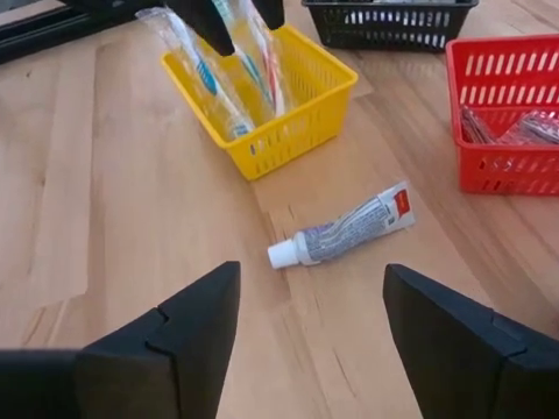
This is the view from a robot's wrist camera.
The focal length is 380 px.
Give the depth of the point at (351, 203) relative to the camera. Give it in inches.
11.0 in
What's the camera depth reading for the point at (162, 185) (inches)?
12.8 in
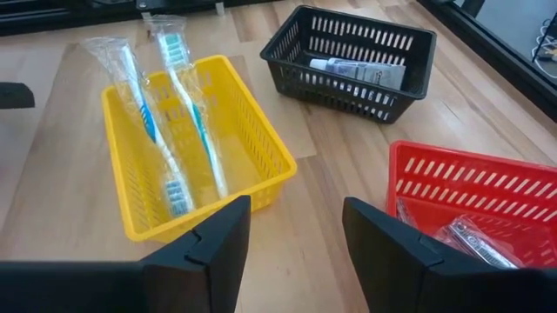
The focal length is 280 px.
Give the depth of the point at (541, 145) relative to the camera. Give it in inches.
10.7 in
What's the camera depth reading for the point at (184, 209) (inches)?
8.6 in
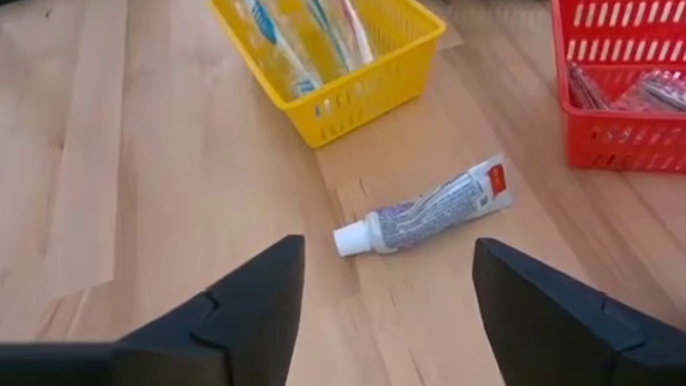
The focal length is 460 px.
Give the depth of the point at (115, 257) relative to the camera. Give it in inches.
11.4 in
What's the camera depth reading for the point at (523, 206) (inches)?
10.2 in
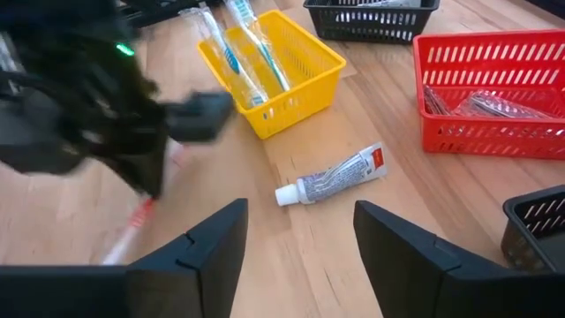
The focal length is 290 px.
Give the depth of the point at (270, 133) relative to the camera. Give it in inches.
11.9 in
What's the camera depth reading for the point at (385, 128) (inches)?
11.4 in
